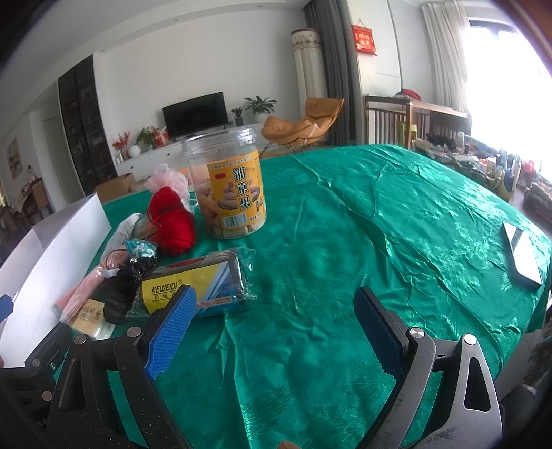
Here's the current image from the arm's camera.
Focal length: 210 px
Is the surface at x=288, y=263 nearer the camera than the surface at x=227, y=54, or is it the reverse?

surface at x=288, y=263

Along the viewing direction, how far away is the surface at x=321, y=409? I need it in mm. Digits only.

121

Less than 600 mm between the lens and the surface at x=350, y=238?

Yes

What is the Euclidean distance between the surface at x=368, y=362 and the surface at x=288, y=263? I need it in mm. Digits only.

156

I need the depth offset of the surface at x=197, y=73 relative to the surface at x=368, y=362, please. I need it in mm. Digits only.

1978

